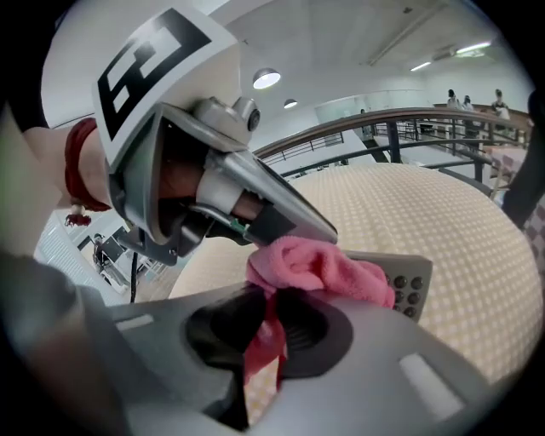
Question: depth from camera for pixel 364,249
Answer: About 21.3cm.

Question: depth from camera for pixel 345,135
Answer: About 500.3cm.

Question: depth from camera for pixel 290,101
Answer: About 424.4cm.

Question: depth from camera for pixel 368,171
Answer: About 45.8cm.

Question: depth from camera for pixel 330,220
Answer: About 32.6cm.

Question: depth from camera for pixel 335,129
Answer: About 65.8cm.

